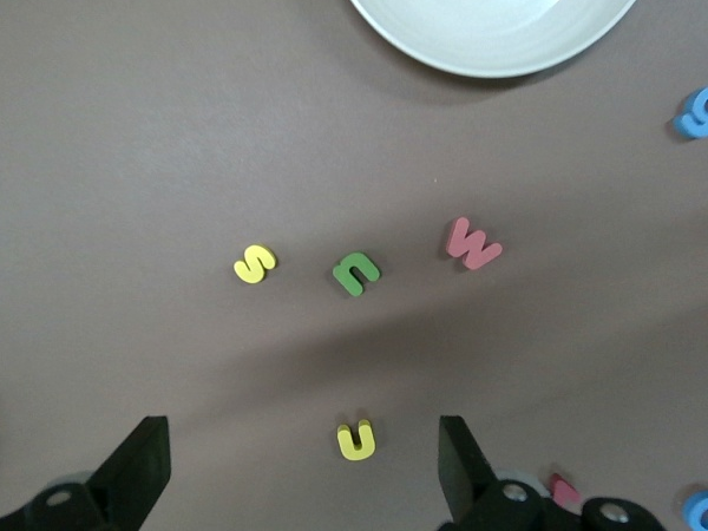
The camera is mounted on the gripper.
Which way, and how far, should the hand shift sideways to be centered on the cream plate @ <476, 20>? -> right 9.5 cm
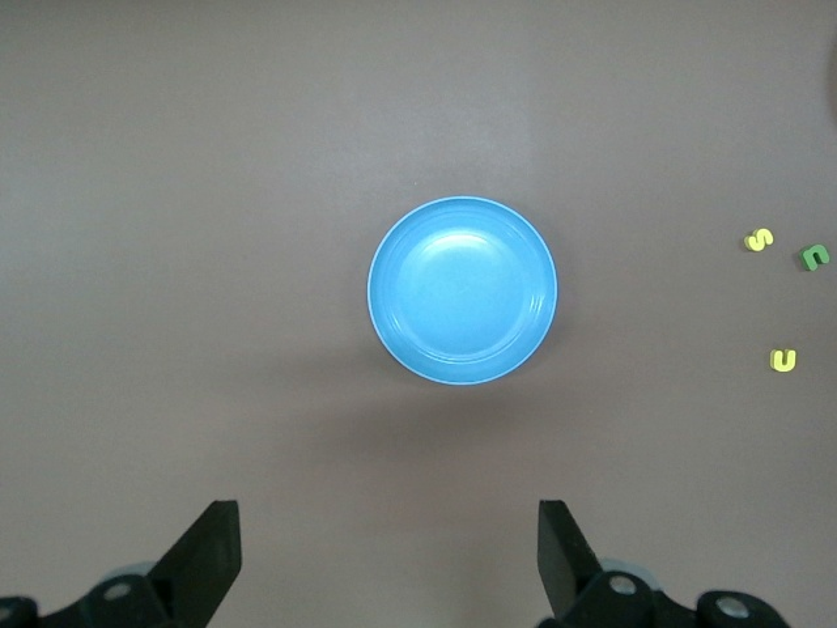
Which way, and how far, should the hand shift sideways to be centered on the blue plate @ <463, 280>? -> right 5.3 cm
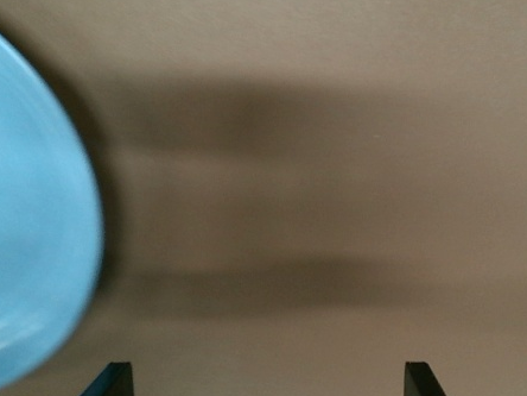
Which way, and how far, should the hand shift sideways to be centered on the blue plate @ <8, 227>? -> left 12.2 cm
